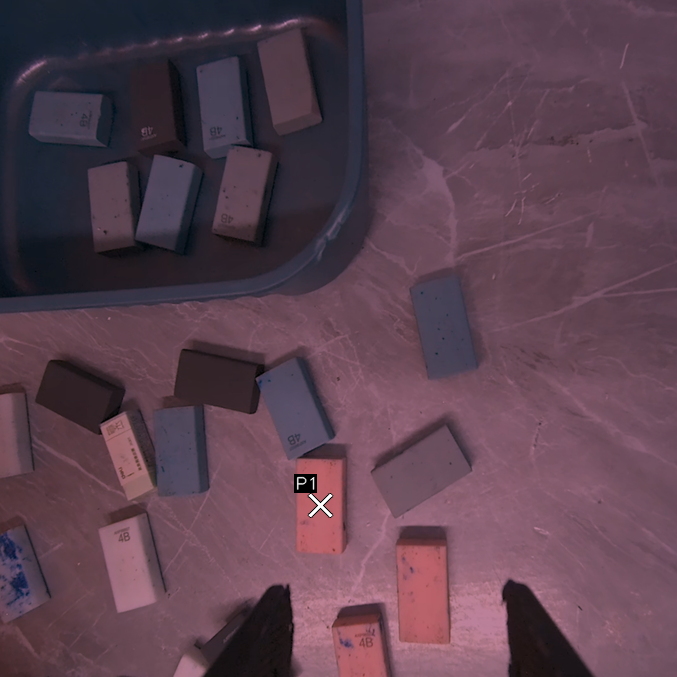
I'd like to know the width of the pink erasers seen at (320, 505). 25mm
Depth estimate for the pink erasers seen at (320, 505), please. 216mm
